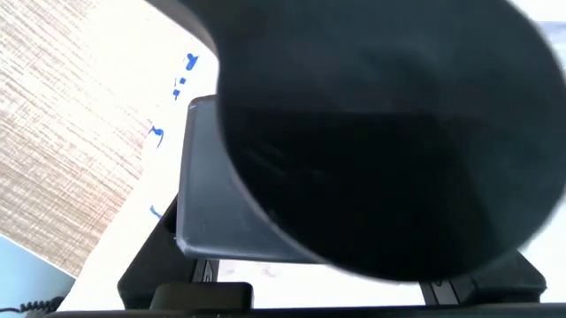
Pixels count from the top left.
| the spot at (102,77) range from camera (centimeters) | 19.9 |
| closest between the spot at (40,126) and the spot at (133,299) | spot at (133,299) |
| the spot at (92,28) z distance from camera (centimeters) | 19.9 |
